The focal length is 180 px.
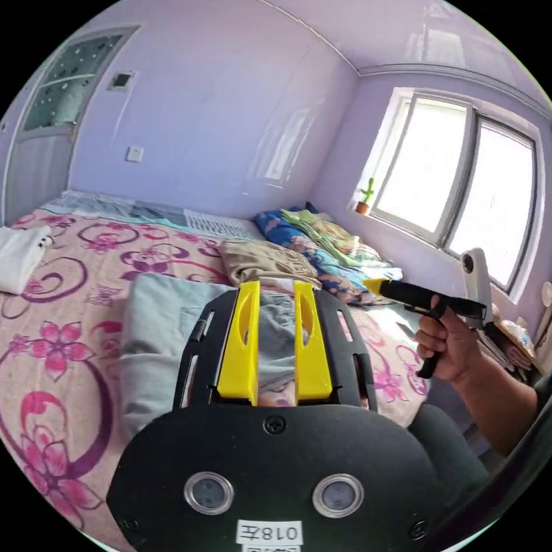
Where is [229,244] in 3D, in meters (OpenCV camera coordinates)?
(-0.223, -0.149, 0.846)

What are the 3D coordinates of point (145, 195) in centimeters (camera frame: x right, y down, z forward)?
(-111.6, -69.3, 125.0)

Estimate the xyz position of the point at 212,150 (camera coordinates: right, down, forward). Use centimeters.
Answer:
(-56.5, -111.5, 135.9)

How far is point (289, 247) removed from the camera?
122.3 centimetres

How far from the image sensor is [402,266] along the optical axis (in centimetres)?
127.8

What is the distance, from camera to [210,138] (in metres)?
1.29

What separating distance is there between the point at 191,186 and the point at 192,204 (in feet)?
0.58

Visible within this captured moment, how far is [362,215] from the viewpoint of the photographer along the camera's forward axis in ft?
5.22

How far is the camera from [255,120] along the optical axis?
53.83 inches

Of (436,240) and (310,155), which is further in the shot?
(310,155)

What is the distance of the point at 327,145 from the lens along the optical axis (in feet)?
6.09

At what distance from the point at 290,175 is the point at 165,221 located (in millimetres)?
1448

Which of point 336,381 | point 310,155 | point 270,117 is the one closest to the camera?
point 336,381

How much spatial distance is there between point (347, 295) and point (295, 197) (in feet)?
5.13

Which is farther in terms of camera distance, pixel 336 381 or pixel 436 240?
pixel 436 240

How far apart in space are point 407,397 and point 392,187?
5.729ft

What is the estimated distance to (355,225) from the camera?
1640mm

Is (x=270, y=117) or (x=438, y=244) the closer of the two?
(x=438, y=244)

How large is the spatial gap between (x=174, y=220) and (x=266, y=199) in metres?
1.08

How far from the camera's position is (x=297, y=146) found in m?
1.71

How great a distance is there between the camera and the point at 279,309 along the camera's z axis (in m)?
0.45

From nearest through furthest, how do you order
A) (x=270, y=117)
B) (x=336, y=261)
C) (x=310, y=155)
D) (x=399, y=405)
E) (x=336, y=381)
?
(x=336, y=381) → (x=399, y=405) → (x=336, y=261) → (x=270, y=117) → (x=310, y=155)

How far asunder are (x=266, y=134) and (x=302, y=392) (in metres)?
2.03
